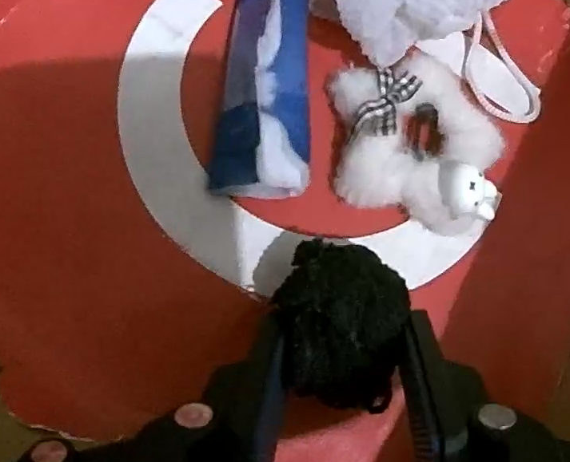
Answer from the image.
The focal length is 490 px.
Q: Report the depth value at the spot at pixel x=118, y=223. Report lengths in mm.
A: ~133 mm
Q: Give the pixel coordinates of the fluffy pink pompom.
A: not found
